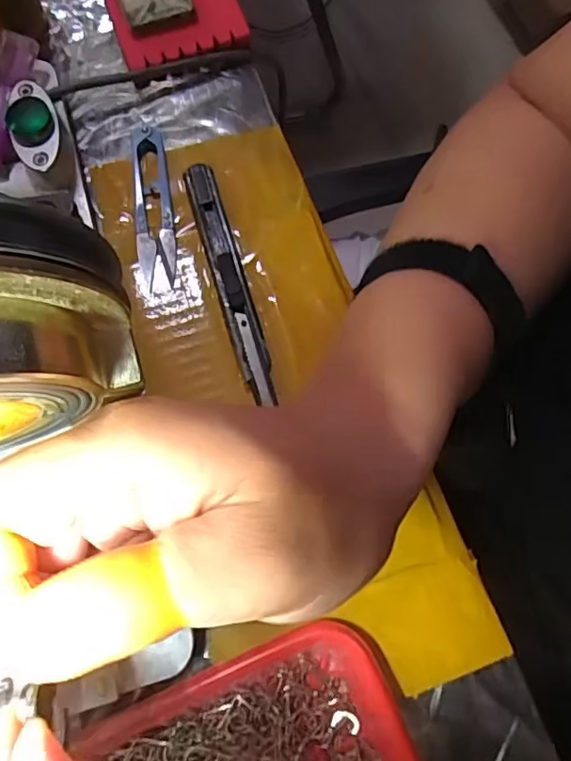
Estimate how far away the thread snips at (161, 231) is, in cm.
32.6
